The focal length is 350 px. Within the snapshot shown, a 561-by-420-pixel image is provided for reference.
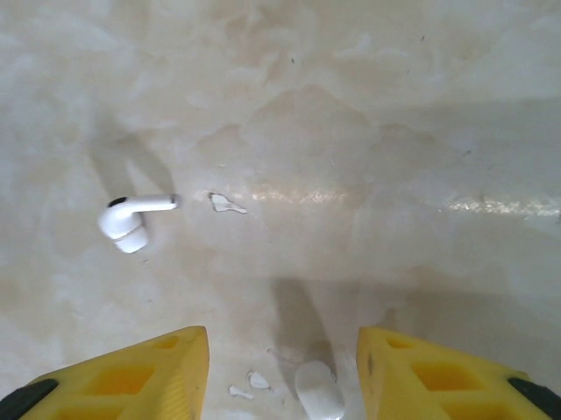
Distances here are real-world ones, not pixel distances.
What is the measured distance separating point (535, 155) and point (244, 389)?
0.134 m

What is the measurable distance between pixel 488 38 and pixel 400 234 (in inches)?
2.67

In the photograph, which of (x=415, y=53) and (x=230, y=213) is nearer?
(x=415, y=53)

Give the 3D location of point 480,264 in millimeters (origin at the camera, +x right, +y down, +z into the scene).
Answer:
(66, 17, 112)

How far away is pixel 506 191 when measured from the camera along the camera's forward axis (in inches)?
4.28

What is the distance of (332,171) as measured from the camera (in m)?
0.123

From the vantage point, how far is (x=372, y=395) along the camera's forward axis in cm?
8.2

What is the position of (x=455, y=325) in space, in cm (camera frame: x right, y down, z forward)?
(5.9, 3.8, 11.6)

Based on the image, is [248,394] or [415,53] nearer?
[415,53]

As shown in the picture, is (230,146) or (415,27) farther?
(230,146)

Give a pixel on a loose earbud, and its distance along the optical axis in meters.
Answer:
(123, 221), 0.135 meters

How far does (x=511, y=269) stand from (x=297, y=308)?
7.3cm

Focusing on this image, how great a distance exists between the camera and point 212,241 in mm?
138

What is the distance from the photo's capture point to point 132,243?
0.139m

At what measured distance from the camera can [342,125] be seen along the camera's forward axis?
0.398ft

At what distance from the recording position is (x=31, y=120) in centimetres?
16.0

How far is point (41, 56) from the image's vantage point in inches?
6.13

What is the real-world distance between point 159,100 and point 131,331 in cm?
10.1
